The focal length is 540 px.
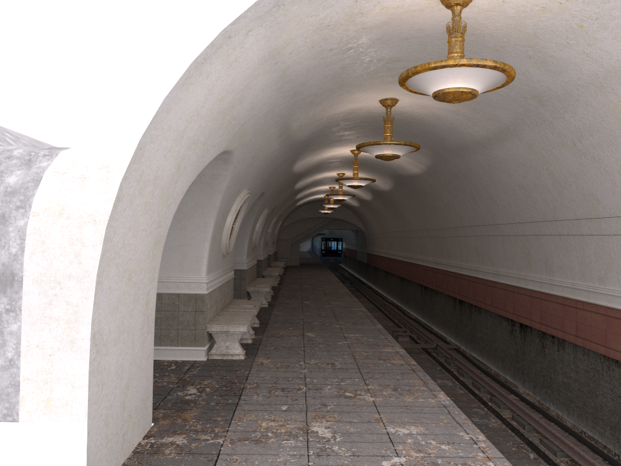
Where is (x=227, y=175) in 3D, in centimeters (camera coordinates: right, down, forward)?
(-113, -77, 726)

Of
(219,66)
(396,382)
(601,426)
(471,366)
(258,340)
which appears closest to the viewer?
(219,66)

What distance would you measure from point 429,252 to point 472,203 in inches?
219

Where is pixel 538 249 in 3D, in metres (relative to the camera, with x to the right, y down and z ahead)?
(3.97, 0.29, 9.38)

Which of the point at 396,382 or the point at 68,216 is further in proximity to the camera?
the point at 396,382

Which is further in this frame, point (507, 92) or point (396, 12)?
point (507, 92)

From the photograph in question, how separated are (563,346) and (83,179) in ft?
24.9

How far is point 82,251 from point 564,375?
7.52 m

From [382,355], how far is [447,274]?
7.41 metres

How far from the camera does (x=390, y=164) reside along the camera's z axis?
568 inches

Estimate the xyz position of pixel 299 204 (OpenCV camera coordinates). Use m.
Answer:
(-0.58, -1.54, 29.45)

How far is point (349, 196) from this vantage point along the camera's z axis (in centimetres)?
1785

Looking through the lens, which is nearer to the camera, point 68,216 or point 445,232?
point 68,216

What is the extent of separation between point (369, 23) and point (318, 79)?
1342 millimetres

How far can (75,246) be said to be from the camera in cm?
521

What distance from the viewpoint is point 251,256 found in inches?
612

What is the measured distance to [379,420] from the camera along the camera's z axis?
5.41 m

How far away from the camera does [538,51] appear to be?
5616 millimetres

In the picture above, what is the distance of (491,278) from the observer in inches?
463

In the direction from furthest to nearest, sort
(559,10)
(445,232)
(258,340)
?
(445,232) > (258,340) > (559,10)

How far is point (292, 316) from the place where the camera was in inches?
488

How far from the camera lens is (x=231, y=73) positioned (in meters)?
4.36

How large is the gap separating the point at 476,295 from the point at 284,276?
524 inches
